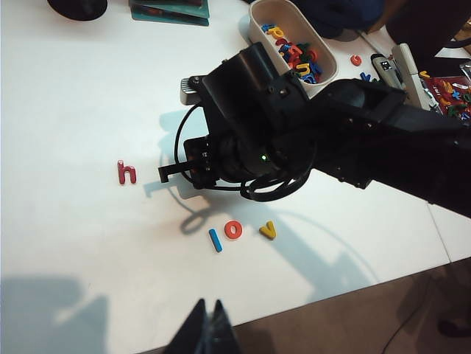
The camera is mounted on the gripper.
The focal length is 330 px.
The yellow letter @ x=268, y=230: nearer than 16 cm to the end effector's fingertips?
nope
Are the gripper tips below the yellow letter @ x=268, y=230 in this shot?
yep
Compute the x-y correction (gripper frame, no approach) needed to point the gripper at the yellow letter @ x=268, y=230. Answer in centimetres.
right 4.4 cm, down 21.6 cm
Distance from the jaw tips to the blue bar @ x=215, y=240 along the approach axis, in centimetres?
approximately 28.1 cm
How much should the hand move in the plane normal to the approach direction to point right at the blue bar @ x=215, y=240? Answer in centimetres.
left 2.9 cm, down 20.6 cm
